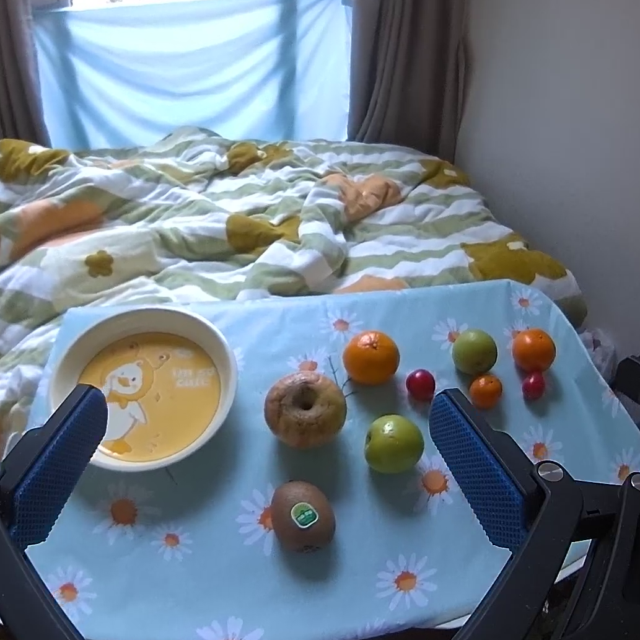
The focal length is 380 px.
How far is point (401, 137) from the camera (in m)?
1.444
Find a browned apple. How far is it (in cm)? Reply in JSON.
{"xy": [304, 409], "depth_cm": 31.0}
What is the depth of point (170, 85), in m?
1.365
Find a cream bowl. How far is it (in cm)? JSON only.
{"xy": [210, 334], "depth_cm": 39.9}
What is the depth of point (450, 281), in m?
0.692
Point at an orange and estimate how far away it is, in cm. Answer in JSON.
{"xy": [371, 357], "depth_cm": 35.8}
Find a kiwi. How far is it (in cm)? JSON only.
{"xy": [302, 517], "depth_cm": 25.0}
